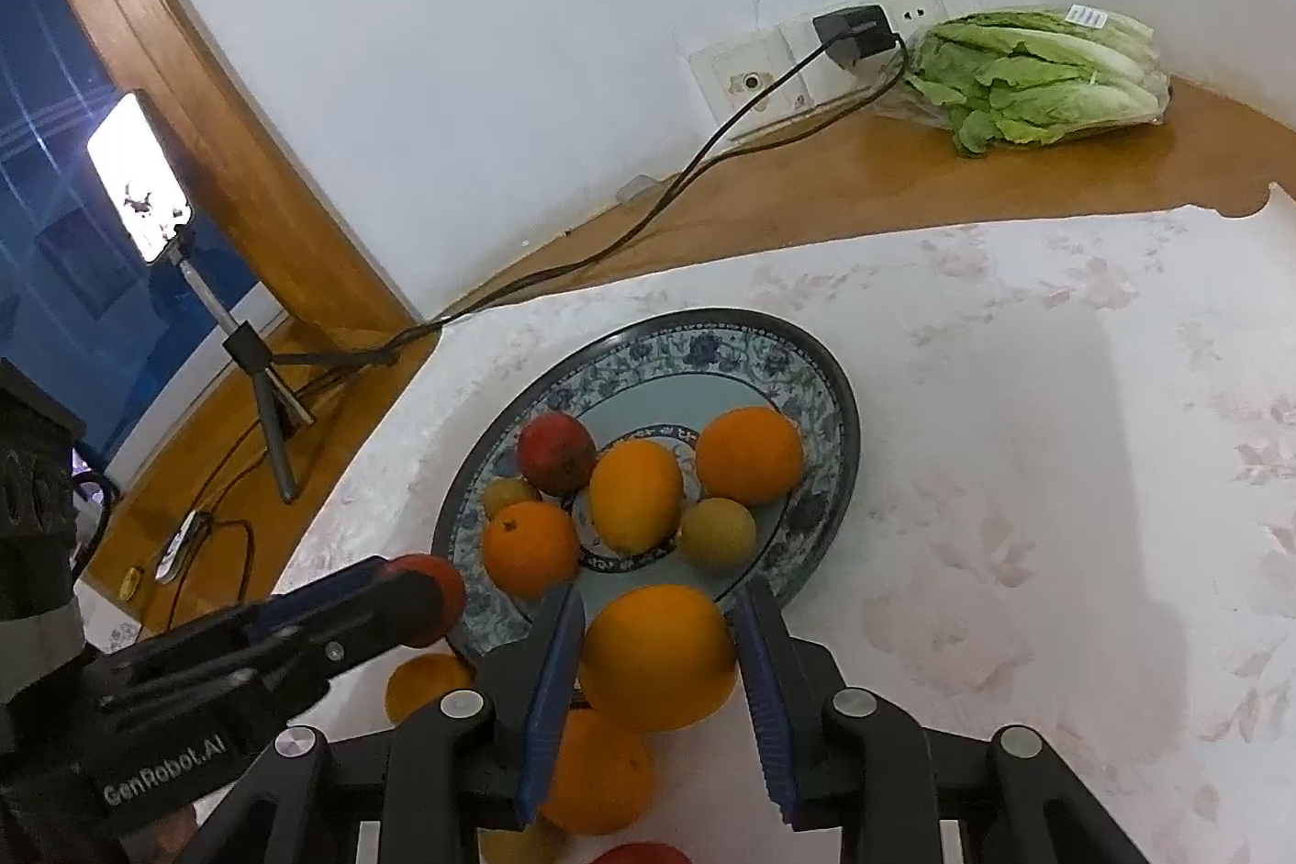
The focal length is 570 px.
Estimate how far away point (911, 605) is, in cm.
14.3
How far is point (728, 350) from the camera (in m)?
0.23
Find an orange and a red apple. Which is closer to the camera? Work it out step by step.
Orange: pixel (658, 666), depth: about 10.8 cm
Red apple: pixel (556, 450), depth: about 21.0 cm
Depths: 10.8 < 21.0
Answer: orange
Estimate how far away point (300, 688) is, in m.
0.11
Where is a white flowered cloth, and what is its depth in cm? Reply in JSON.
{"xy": [1117, 529], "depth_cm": 12.2}
